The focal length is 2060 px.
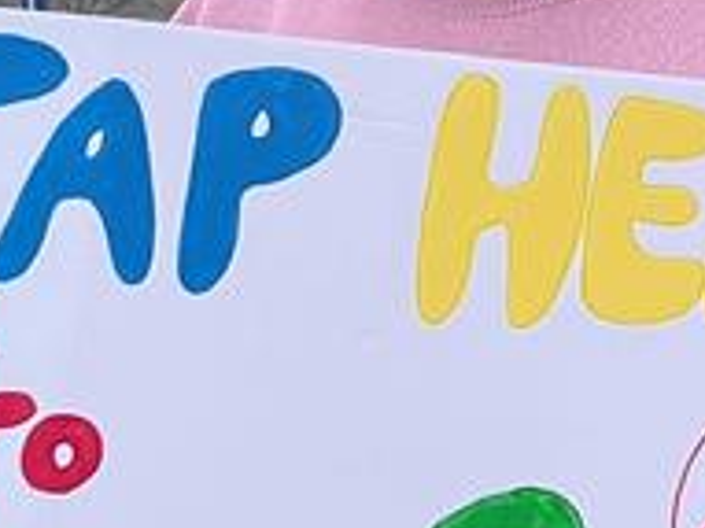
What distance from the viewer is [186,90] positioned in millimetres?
1648

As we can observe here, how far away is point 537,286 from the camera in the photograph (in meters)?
1.55

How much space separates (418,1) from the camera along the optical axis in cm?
175

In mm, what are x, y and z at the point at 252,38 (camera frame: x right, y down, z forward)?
(-78, -177, 1635)

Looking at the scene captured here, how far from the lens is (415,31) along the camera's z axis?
5.73 ft

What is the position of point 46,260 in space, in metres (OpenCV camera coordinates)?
(-0.24, 0.00, 1.64)

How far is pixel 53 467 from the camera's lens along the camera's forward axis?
1603 mm

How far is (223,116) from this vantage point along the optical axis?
1636 millimetres

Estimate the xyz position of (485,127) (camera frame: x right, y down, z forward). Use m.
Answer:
(0.10, -0.10, 1.58)

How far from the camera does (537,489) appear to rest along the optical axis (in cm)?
151

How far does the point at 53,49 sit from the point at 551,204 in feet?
1.39

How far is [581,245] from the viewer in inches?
61.3

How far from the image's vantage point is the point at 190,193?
5.34 ft
